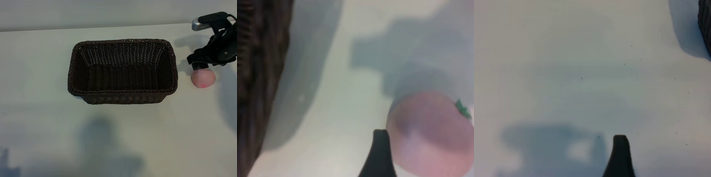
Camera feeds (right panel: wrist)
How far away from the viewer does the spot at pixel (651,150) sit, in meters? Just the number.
0.328

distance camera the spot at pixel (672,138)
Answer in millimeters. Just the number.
339

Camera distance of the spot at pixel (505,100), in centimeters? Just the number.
37.8

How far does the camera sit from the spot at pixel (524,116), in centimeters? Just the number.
36.0

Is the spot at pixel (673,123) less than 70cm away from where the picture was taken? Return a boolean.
True

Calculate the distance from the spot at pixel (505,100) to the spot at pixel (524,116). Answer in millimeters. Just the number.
55

